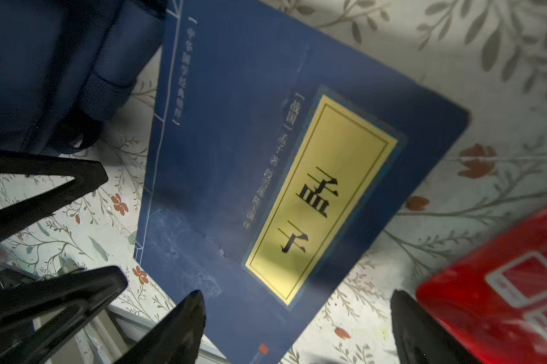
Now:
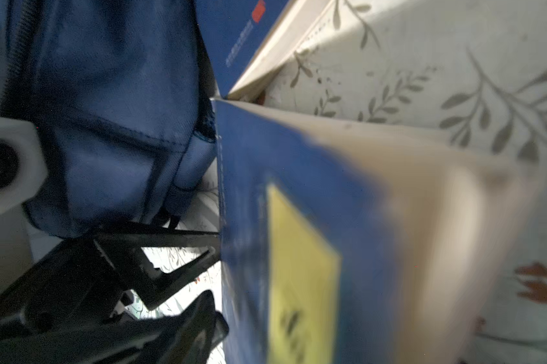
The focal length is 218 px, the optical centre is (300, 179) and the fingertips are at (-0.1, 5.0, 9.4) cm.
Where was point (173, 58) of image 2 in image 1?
out of view
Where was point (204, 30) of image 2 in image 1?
out of view
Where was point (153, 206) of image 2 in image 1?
[61, 100]
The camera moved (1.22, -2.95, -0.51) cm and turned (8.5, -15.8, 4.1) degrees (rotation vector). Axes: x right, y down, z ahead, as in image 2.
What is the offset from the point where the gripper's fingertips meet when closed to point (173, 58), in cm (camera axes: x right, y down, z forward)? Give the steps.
Same point in image 1: out of view, so can't triangulate
Depth by eye ≈ 12.5 cm
Right of the camera ≈ -7.3 cm
Down from the camera ≈ -6.5 cm
Offset = (right, down, depth) - fingertips = (-7.3, -6.5, 12.5) - (-0.1, 5.0, 9.4) = (-7.2, -11.5, 3.1) cm
Between the fingers? no
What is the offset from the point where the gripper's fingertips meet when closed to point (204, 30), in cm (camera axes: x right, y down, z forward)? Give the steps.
Same point in image 1: out of view, so can't triangulate
Depth by eye ≈ 11.6 cm
Right of the camera ≈ -5.1 cm
Down from the camera ≈ -7.4 cm
Offset = (right, down, depth) - fingertips = (-5.1, -7.4, 11.6) - (-0.1, 5.0, 9.4) = (-5.0, -12.4, 2.2) cm
Between the fingers? no
